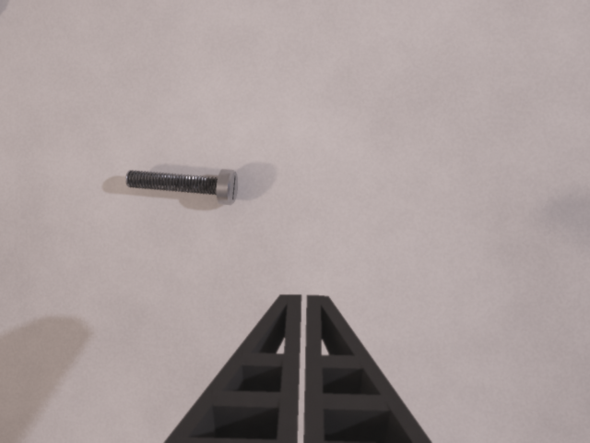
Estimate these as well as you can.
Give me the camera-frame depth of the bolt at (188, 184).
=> 13.6 centimetres
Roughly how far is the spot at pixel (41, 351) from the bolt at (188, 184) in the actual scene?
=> 6.5 centimetres
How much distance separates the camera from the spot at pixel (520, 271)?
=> 13.2 centimetres
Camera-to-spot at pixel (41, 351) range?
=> 14.7 centimetres
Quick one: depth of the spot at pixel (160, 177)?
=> 13.7 centimetres
